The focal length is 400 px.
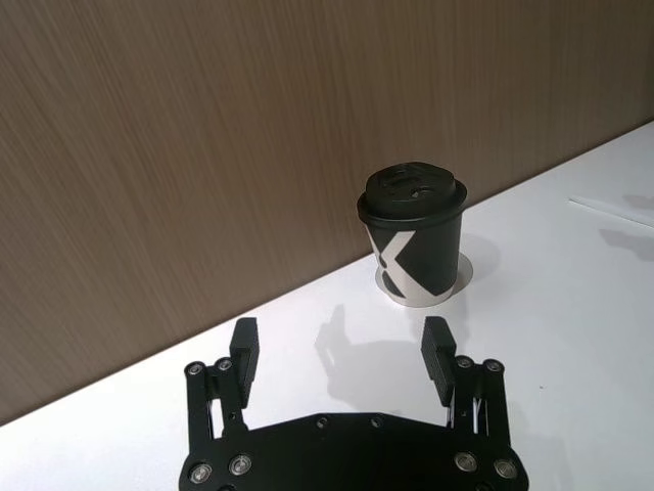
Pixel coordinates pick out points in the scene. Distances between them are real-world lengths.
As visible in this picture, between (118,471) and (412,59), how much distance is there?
1.377ft

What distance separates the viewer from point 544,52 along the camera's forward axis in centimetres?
46.0

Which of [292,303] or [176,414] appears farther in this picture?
[292,303]

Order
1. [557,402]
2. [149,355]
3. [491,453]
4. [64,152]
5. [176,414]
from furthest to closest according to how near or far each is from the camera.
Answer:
[149,355], [176,414], [64,152], [557,402], [491,453]

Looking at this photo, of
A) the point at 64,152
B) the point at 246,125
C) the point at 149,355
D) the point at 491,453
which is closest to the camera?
the point at 491,453

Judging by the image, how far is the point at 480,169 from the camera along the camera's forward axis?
48.4 centimetres

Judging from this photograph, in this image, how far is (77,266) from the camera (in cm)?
31.6

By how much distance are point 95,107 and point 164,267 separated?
136 millimetres

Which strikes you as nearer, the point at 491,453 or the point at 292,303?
the point at 491,453

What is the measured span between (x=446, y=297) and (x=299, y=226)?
153mm

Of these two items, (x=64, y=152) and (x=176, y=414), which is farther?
(x=176, y=414)

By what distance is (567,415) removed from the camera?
242 millimetres

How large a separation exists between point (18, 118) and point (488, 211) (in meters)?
0.448

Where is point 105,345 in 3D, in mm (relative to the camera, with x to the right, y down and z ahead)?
(-194, 86, 352)

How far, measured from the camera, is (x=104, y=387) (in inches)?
13.83

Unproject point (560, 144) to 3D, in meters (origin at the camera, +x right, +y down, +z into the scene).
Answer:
(0.314, -0.138, 0.535)

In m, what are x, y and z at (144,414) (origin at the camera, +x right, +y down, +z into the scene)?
(-0.143, 0.132, 0.314)

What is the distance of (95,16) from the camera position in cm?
26.4

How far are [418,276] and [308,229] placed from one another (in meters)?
0.127

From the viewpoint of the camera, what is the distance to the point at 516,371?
276mm

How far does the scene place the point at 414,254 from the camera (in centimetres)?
31.3

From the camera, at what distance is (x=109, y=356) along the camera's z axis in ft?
1.171

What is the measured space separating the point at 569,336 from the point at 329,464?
25.7cm
